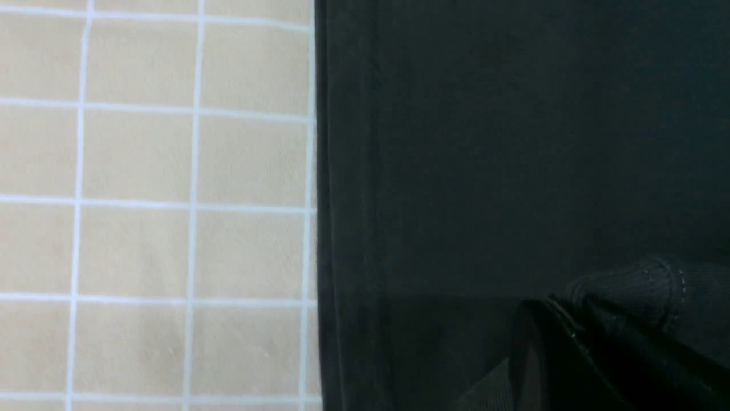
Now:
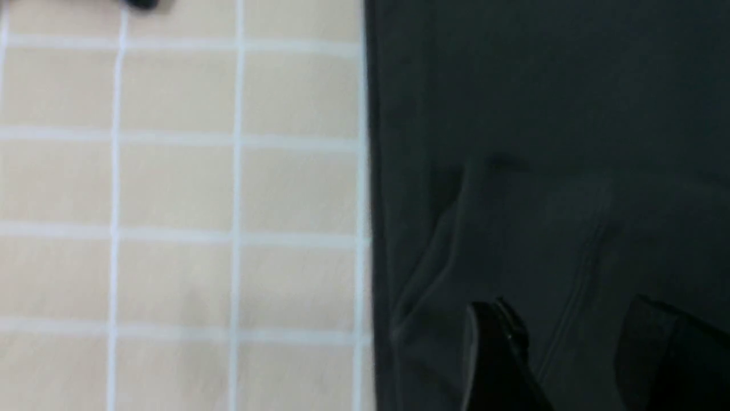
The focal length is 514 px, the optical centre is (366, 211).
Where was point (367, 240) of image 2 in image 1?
[315, 208]
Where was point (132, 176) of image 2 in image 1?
[94, 148]
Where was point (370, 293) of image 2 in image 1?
[318, 256]
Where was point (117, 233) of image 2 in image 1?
[80, 201]
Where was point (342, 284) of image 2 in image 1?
[292, 248]
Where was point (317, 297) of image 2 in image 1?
[269, 260]
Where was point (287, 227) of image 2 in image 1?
[242, 197]
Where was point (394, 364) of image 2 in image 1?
[338, 319]
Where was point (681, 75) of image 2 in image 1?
[583, 70]
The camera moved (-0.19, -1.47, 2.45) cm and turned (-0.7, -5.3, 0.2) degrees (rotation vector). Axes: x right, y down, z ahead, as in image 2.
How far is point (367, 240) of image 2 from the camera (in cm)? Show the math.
In image 1: (315, 208)
Lens distortion: small
Without the rotation = (315, 208) rotated by (0.7, 5.3, -0.2) degrees = (363, 202)
Disparity in y = 202 - 240 = -38 px
Pixels from centre = 202 - 211 = -9 px
Depth = (focal length * move down - pixels from centre * move ahead) / disparity = (514 * (-1.47) - (-9) * 2.45) / (-38) = (-755.58 - (-22.05)) / (-38) = -733.53 / (-38) = 19.3 cm
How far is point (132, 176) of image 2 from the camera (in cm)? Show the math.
In image 1: (94, 148)
Lens distortion: small
Without the rotation = (94, 148) rotated by (0.7, 5.3, -0.2) degrees = (152, 145)
Disparity in y = 145 - 176 = -31 px
Pixels from centre = 145 - 211 = -66 px
Depth = (focal length * move down - pixels from centre * move ahead) / disparity = (514 * (-1.47) - (-66) * 2.45) / (-31) = (-755.58 - (-161.7)) / (-31) = -593.88 / (-31) = 19.2 cm
